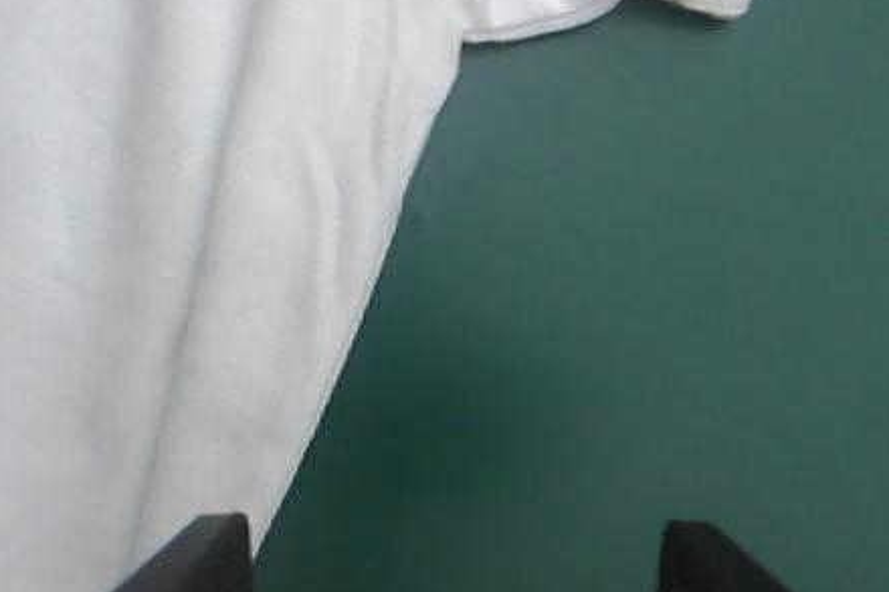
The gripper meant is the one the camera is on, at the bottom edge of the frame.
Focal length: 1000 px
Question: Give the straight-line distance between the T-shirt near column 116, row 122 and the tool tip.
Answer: 5.1 in

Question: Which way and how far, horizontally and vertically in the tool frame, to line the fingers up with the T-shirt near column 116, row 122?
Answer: left 2.7 in and up 1.6 in

